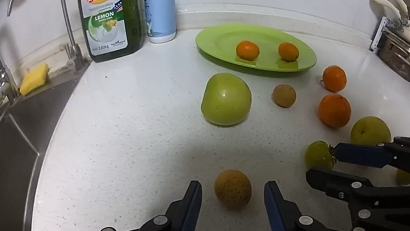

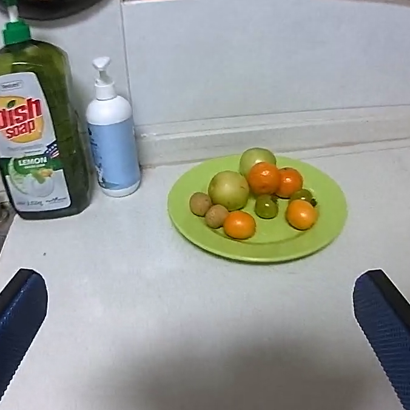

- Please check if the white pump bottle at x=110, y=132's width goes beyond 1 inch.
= yes
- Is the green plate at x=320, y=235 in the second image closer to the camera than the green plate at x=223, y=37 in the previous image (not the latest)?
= no
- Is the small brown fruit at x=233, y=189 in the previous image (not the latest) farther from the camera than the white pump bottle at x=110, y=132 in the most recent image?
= no
